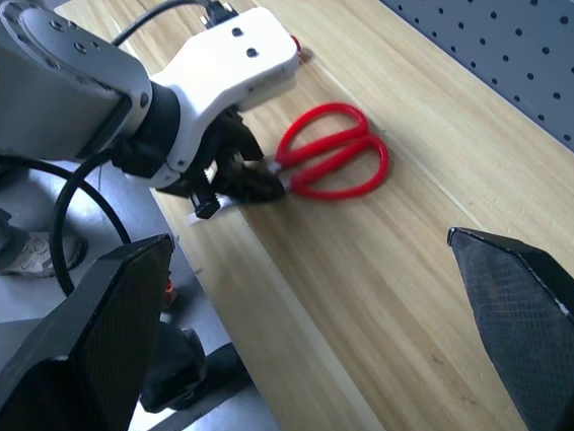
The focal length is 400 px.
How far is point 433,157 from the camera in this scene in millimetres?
315

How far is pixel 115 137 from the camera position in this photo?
7.50 inches

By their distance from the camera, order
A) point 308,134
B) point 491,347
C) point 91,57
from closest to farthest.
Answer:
point 491,347, point 91,57, point 308,134

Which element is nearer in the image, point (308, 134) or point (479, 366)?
point (479, 366)

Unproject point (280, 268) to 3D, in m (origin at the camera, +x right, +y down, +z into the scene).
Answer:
(-0.005, 0.038, 0.292)

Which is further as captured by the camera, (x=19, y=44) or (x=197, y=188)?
(x=197, y=188)

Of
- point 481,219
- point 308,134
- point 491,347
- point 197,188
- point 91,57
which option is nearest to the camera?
point 491,347

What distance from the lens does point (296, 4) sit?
1.358 ft

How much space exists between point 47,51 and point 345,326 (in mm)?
225

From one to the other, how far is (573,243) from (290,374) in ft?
0.691

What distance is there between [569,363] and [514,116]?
31.2 centimetres

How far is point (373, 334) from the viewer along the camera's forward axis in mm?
265

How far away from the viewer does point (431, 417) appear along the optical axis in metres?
0.242

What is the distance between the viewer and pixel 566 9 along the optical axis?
25.1 cm

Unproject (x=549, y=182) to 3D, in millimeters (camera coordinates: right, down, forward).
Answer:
(192, -25, 295)

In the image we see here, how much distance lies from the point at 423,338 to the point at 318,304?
0.231 feet

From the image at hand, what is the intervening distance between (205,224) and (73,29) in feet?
0.555

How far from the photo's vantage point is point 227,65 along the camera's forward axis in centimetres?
21.0

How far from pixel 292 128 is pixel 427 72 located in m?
0.131

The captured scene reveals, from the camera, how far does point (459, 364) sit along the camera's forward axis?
9.92 inches

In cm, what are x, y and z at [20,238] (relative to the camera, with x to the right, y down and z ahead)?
(-75.1, 6.6, 110.0)

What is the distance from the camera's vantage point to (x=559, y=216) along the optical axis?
28.4cm

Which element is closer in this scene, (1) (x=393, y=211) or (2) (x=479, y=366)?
(2) (x=479, y=366)
